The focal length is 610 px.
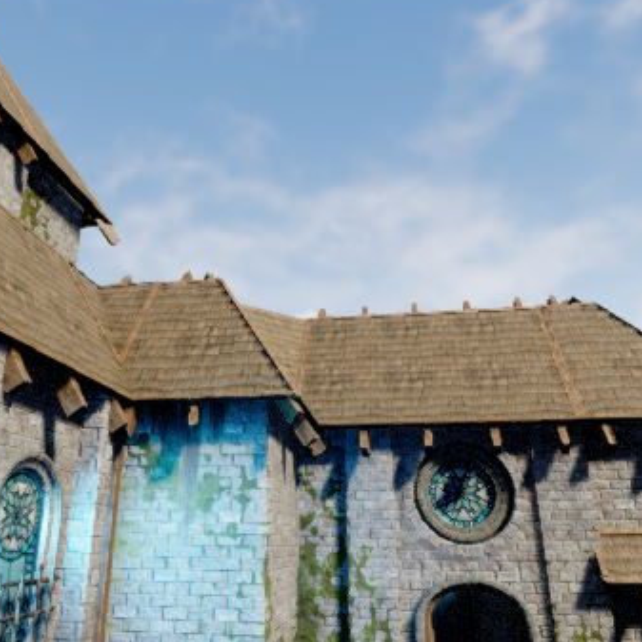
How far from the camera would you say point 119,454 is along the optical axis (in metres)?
10.9

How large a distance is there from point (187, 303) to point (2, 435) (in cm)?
618

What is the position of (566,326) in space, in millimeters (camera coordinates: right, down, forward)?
(5820, 126, 15028)

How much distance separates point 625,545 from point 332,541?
18.6 ft

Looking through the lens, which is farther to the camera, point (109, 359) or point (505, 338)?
point (505, 338)

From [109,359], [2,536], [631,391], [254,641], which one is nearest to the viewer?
[2,536]

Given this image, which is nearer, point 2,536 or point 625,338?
point 2,536

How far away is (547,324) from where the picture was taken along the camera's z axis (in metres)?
15.1

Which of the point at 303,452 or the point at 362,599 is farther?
the point at 303,452

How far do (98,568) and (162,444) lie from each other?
2.32m

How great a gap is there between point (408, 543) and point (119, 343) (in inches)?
284

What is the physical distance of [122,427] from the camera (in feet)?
33.5

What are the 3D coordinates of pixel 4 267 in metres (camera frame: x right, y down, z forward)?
(-4.74, -0.80, 8.78)

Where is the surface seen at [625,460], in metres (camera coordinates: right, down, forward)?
(6.13, 2.81, 12.89)

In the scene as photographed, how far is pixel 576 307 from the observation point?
15.5 m

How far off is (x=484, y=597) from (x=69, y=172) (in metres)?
16.1

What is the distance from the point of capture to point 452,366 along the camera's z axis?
14.3m

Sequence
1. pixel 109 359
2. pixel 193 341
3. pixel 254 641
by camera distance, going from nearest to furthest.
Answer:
pixel 254 641 < pixel 109 359 < pixel 193 341

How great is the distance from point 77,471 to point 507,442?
8.58 m

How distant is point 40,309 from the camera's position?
30.3 ft

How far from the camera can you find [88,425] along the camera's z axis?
33.0ft

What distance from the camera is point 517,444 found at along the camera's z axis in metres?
13.1

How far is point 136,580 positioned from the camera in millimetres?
10311
